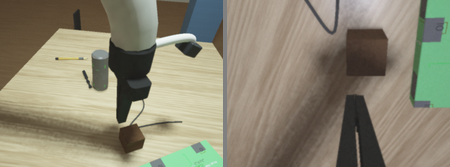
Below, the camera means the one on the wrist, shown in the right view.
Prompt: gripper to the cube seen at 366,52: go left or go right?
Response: Right.

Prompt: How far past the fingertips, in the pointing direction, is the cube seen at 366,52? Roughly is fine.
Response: 0.04 meters in the pointing direction.

